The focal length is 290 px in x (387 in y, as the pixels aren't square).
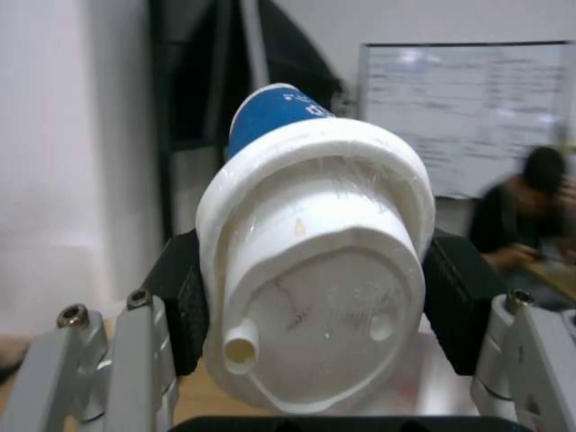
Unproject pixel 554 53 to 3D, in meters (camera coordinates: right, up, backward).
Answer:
(2.009, 0.923, -2.202)

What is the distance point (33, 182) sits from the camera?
0.696m

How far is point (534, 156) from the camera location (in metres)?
1.487

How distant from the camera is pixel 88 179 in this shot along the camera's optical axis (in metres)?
0.688

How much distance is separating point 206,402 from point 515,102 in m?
2.743

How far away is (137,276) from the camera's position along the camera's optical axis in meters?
0.849

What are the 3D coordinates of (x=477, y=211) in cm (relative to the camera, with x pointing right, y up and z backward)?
(111.0, 2.0, -170.6)

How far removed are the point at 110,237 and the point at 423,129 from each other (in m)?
2.304

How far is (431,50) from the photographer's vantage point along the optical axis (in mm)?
2254

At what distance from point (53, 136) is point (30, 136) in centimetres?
5.6

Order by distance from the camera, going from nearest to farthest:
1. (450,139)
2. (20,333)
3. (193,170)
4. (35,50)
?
(35,50) < (20,333) < (193,170) < (450,139)

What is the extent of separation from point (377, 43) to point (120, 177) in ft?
7.030

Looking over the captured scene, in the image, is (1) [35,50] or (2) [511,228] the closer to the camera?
(1) [35,50]

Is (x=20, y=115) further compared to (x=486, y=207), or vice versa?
(x=486, y=207)

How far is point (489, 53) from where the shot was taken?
2231mm

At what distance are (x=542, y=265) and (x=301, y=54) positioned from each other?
4.948ft

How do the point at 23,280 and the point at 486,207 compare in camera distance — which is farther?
the point at 486,207

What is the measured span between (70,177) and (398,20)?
2.395m

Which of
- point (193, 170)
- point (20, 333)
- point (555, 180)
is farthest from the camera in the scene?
point (555, 180)

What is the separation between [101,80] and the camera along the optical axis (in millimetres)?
695

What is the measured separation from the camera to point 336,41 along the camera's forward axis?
238.1 cm

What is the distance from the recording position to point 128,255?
816mm

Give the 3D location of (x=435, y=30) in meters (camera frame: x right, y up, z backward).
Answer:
(1.152, 1.099, -2.285)
